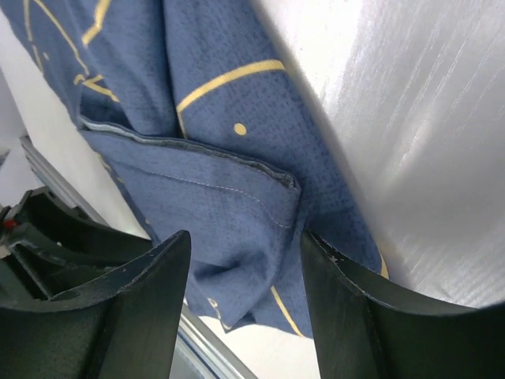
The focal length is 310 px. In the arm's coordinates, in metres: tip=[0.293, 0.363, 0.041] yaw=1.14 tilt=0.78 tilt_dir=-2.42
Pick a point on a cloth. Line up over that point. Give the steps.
Cloth: at (177, 90)
Going straight down, the gripper lands at: (264, 219)
Offset right in the picture ≈ -0.059 m
Offset up in the picture ≈ 0.056 m
Picture right, in the arm's axes = (cos(yaw), sin(yaw)) = (cos(1.14), sin(1.14)) = (0.418, 0.909)
Picture up, in the arm's axes = (-sin(yaw), cos(yaw)) = (-0.909, 0.418)
Move = offset right * picture right + offset up * picture up = -0.059 * (0.418, 0.909) + 0.056 * (-0.909, 0.418) = (-0.076, -0.030) m
Target = tip + move = (0.293, 0.363) + (-0.076, -0.030) = (0.217, 0.333) m
Distance to move = sqrt((-0.076)^2 + (-0.030)^2) = 0.082 m
Lined up to begin with (within 0.02 m)? 0.082 >= 0.02, so no
